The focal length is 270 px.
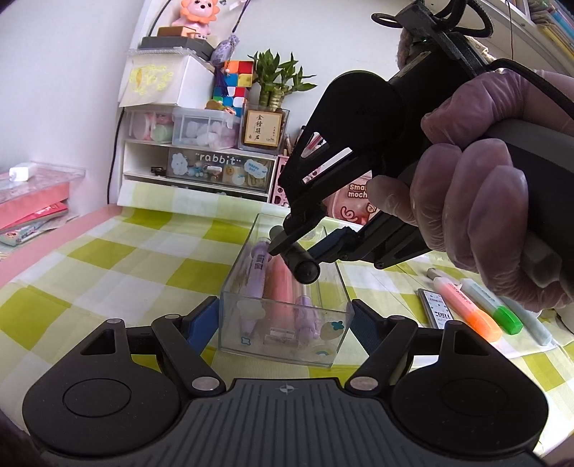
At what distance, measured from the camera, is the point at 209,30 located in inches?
13.75

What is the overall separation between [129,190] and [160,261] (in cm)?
13.0

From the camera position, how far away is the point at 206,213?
0.320 metres

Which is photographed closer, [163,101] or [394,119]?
[394,119]

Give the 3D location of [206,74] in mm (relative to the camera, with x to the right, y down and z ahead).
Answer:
(-118, -246, 327)

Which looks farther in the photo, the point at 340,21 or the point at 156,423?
the point at 340,21

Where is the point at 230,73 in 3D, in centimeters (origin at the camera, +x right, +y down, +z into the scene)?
(-9.2, -27.8, 37.5)

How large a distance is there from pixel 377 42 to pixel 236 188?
1.322 ft

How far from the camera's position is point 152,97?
0.260 m

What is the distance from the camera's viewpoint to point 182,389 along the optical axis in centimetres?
6.1

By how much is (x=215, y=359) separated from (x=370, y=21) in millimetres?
590

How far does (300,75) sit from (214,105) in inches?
6.81

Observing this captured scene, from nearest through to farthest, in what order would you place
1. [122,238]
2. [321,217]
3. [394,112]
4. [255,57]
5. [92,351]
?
[92,351] → [394,112] → [321,217] → [122,238] → [255,57]

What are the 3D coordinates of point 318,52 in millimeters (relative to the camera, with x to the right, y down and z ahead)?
(60, -349, 403)

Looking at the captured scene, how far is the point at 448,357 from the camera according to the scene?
65mm

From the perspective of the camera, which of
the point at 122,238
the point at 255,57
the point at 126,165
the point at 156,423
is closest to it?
the point at 156,423

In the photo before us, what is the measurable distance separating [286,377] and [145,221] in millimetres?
267

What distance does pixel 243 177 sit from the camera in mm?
338

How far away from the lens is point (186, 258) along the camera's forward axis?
247mm

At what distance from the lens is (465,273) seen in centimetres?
35.7

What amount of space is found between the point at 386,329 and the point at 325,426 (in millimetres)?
59

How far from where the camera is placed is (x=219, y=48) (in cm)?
35.0

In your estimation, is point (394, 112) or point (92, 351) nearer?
point (92, 351)
